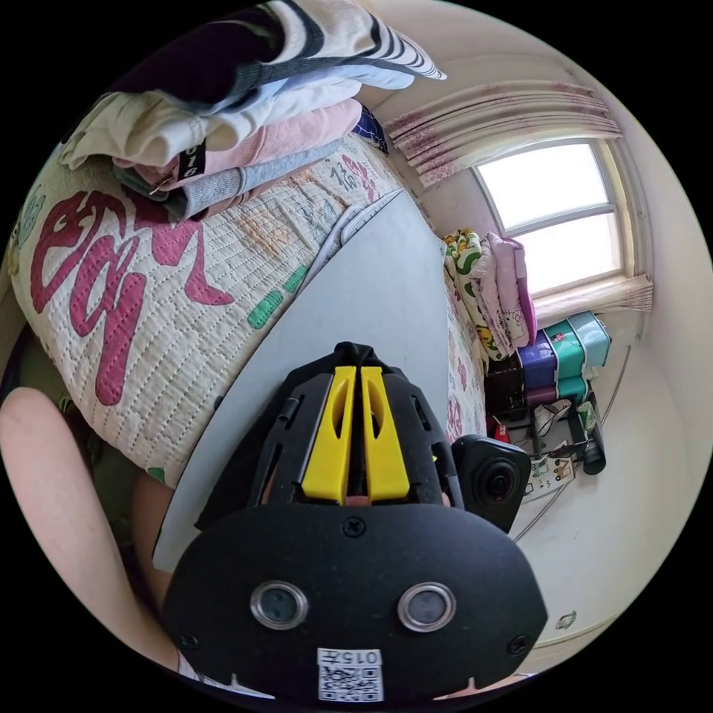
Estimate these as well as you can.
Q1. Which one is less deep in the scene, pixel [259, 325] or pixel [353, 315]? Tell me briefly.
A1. It looks like pixel [259, 325] is nearer.

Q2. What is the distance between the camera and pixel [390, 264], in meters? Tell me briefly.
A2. Pixel [390, 264] sits about 0.498 meters away.

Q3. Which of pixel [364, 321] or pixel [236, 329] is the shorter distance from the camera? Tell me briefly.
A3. Pixel [236, 329] is in front.

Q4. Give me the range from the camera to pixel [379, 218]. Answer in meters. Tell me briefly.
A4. Around 0.529 meters.

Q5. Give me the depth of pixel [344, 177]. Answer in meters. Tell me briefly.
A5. Depth: 0.477 meters.

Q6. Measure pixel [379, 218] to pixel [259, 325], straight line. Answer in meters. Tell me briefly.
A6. Approximately 0.528 meters.

